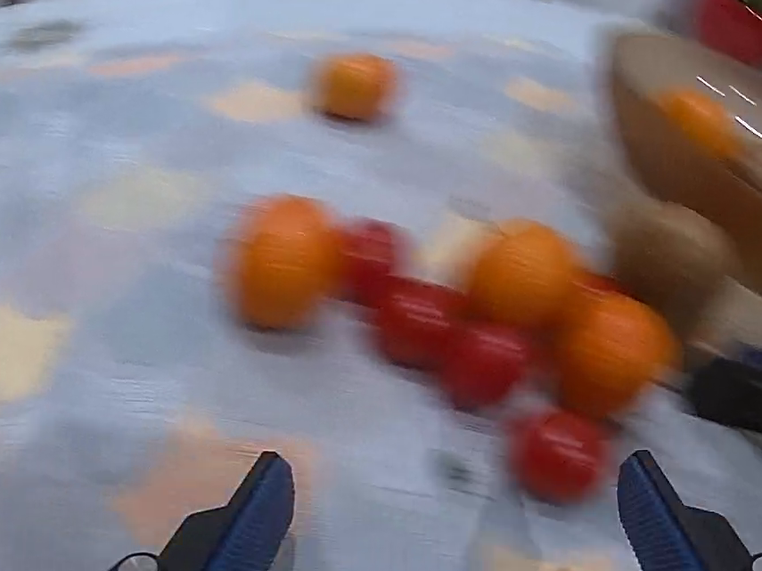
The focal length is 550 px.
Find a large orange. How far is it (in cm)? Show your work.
Pixel: (287, 241)
Endpoints: (281, 329), (288, 196)
Apparent size = √((288 − 281)² + (329 − 196)²) = 133 px
Real size ≈ 4.1 cm
Depth = focal length × real size / apparent size = 550 × 4.1 / 133 = 17.0 cm
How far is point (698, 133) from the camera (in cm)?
29.4
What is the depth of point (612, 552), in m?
0.155
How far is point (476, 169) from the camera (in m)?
0.274
